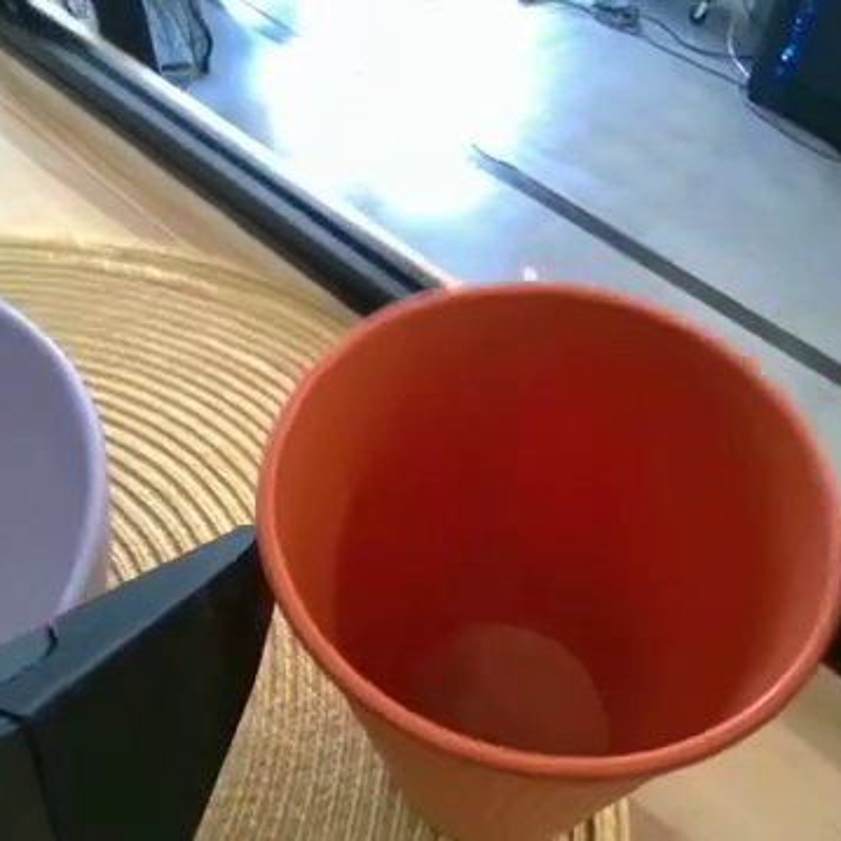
(1) Gripper aimed at the orange cup located at x=551, y=511, within 3 centimeters?
Solution: Yes.
(2) Gripper aimed at the woven placemat located at x=190, y=338, within 5 centimeters?
Solution: No.
(3) how far forward along the tool axis is the orange cup located at x=551, y=511 relative to the finger tips
Measure in cm. Roughly is fine.
Solution: 4
